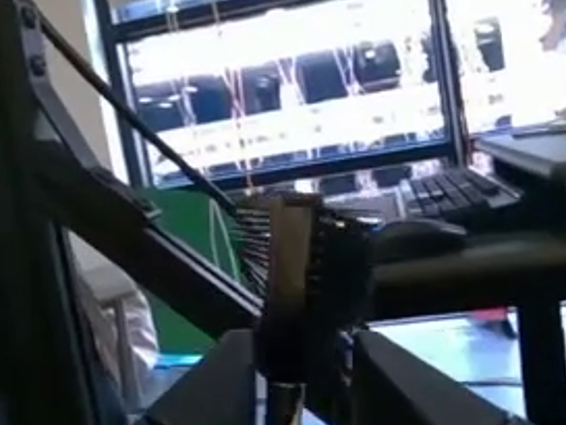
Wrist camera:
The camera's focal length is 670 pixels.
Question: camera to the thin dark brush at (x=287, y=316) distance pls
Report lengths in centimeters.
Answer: 10 cm.

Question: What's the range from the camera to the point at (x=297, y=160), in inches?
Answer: 126 in.

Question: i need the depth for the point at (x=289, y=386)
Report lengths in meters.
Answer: 0.10 m.

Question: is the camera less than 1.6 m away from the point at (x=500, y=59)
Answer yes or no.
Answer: No.

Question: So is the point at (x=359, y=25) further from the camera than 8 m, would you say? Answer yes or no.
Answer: No.

